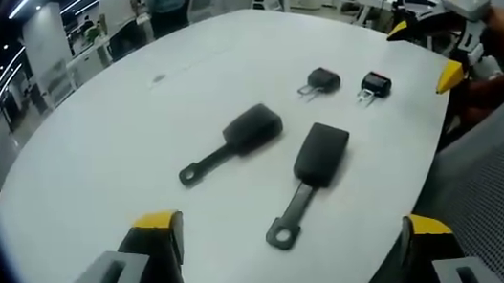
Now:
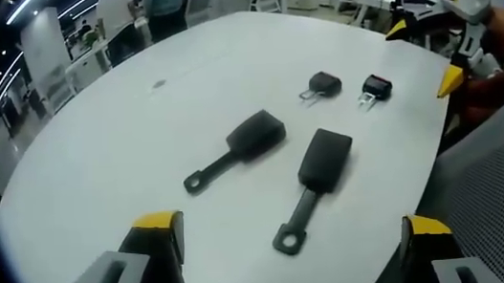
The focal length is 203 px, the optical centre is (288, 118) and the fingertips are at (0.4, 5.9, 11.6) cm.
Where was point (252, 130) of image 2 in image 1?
[248, 123]
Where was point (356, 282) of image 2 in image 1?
[351, 280]
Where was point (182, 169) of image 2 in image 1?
[178, 162]
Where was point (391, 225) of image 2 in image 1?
[388, 218]
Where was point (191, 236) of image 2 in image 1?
[189, 233]
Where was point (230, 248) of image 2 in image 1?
[223, 241]
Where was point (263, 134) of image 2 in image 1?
[260, 127]
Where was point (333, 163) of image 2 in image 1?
[329, 158]
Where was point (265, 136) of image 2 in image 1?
[261, 129]
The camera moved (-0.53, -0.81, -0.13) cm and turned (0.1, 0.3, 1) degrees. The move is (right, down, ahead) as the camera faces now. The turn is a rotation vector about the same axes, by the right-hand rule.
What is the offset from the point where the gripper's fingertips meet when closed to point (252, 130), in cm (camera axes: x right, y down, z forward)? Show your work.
Same point in image 1: (248, 123)
Lens distortion: small
Without the rotation = (248, 123) rotated by (-0.1, -0.3, -1) degrees = (247, 124)
Parallax in y = 124 - 130 = -6 px, too small to triangulate
Depth ≈ 26.9 cm
Right of the camera = (x - centre x) * depth / focal length = (252 - 288) * 26.9 / 203 = -4.8 cm
Down from the camera = (y - centre y) * depth / focal length = (130 - 118) * 26.9 / 203 = 1.6 cm
Offset = (right, down, depth) - fingertips = (-4.8, 1.6, 26.9) - (0.4, 5.9, 11.6) = (-5.2, -4.3, 15.3) cm
Is that point where the fingertips would close? no
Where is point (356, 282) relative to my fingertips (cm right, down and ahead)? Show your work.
Same point in image 1: (351, 280)
Lens distortion: too large to triangulate
Depth ≈ 14.3 cm
Right of the camera ≈ 6.7 cm
Down from the camera ≈ 16.2 cm
Offset = (right, down, depth) - fingertips = (6.7, 16.2, 14.3) - (0.4, 5.9, 11.6) = (6.3, 10.3, 2.7) cm
Is that point where the fingertips would close? no
